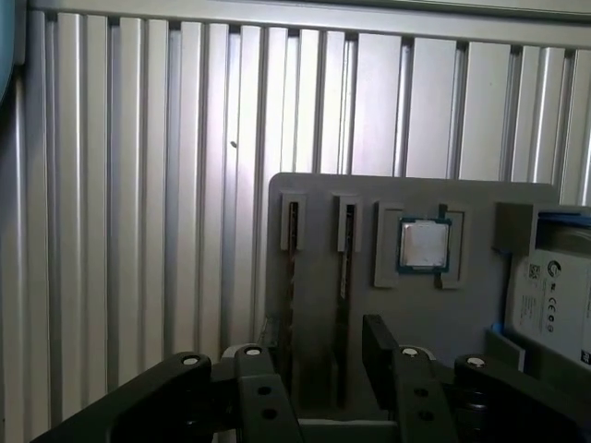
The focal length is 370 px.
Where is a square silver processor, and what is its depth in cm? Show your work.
Pixel: (423, 239)
Opposite edges: (423, 268), (425, 220)
Apparent span = √((425 - 423)² + (268 - 220)²) = 48 px
Physical span ≈ 3.2 cm
Distance = focal length · physical span / apparent span = 370 · 3.2 / 48 = 24.7 cm
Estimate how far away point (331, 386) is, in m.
0.249
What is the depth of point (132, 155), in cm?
24.8
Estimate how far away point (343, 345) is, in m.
0.257
